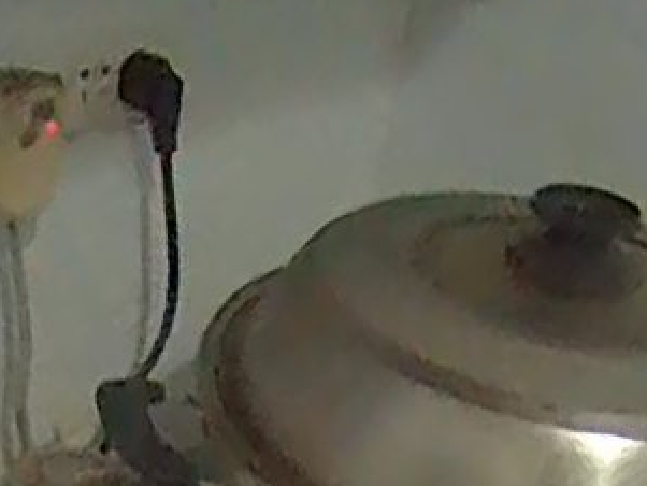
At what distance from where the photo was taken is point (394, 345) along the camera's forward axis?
1.987 ft

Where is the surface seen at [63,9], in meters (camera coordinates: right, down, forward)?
(-0.228, -0.204, 1.121)

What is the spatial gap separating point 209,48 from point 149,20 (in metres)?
0.058

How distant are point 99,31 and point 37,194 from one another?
1.238ft

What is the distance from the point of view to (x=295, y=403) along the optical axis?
635mm

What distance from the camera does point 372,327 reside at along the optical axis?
62.2cm

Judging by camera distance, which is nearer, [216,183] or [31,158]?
[31,158]

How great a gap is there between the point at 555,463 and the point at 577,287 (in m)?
0.150

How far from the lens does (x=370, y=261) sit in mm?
652

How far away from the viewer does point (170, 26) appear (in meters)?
1.120

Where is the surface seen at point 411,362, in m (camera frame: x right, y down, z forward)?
(0.041, 0.056, 0.595)

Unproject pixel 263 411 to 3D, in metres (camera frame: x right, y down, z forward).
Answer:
(-0.031, 0.086, 0.647)

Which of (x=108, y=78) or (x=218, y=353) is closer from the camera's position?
(x=218, y=353)

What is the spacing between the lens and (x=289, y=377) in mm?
646

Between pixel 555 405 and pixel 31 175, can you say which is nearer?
pixel 555 405

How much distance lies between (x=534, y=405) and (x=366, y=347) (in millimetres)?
93

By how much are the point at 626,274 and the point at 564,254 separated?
40mm

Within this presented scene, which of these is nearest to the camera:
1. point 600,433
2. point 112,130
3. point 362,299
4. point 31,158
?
point 600,433

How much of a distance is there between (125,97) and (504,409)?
39.7cm

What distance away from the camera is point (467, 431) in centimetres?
57.6

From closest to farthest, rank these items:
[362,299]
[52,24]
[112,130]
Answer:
1. [362,299]
2. [112,130]
3. [52,24]

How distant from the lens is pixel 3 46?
3.683 ft

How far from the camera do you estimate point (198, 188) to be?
113.5 cm
